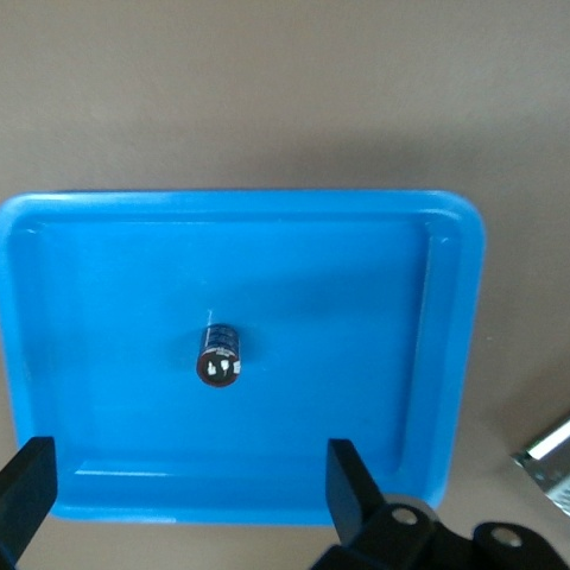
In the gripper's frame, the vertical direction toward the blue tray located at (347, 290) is up.
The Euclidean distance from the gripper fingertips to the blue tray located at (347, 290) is 8.6 inches.
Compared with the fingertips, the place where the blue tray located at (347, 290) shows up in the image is higher.
